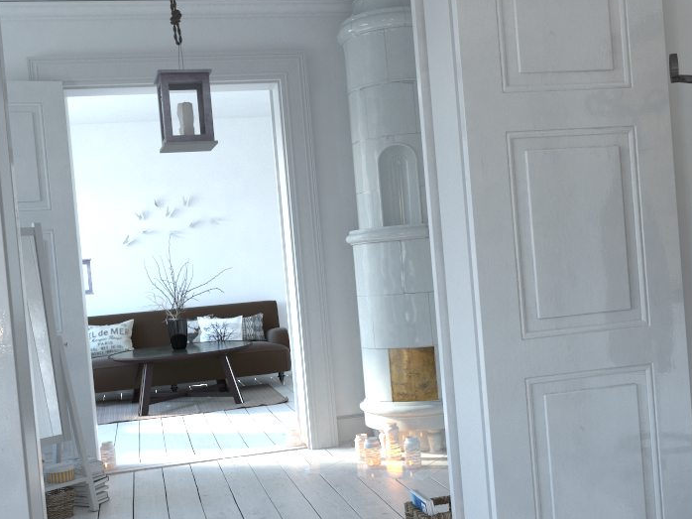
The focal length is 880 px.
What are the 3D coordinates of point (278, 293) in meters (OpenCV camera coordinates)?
(-0.74, 0.37, 9.55)

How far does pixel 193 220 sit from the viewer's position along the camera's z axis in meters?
9.36

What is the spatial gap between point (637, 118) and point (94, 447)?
12.4 feet

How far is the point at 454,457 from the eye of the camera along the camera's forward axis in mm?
2874

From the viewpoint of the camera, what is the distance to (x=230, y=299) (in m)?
9.43

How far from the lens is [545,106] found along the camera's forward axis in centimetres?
259

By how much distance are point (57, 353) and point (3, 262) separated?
2.43m

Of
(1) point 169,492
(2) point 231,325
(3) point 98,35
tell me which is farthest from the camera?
(2) point 231,325

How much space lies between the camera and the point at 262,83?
5548 millimetres

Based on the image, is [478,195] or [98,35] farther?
[98,35]

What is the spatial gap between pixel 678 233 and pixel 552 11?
0.77 meters

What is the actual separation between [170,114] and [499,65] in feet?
5.53

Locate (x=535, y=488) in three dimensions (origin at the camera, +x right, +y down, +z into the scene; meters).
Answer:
(0.56, 0.67, 2.55)

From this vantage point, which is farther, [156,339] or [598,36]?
[156,339]

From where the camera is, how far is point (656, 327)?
266cm

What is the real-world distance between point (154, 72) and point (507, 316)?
3.48 metres

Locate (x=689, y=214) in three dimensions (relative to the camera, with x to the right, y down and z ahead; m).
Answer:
(1.09, -0.14, 2.79)

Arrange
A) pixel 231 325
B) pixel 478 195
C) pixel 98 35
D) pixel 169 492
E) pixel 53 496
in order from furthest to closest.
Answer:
1. pixel 231 325
2. pixel 98 35
3. pixel 169 492
4. pixel 53 496
5. pixel 478 195

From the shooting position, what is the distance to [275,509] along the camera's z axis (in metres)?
4.18

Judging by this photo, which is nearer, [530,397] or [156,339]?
[530,397]

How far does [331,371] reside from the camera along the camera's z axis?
5544 millimetres

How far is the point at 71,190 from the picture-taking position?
204 inches

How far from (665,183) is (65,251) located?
3602 millimetres
